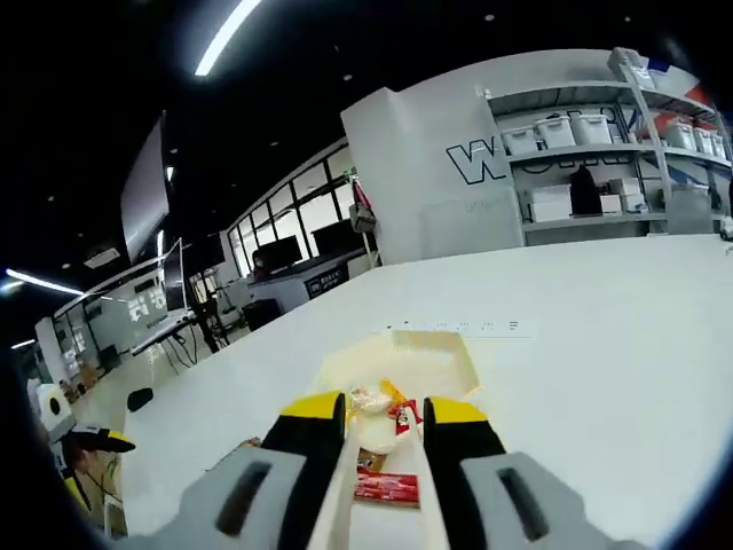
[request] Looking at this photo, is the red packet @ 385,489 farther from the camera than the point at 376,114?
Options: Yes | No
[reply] No
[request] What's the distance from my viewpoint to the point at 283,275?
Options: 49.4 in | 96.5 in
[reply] 96.5 in
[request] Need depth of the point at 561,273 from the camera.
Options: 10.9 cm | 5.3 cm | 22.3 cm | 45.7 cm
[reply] 45.7 cm
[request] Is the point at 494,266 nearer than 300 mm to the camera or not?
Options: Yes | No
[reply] No
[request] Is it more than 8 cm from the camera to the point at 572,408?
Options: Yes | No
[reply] Yes
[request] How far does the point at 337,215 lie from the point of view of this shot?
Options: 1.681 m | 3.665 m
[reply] 3.665 m
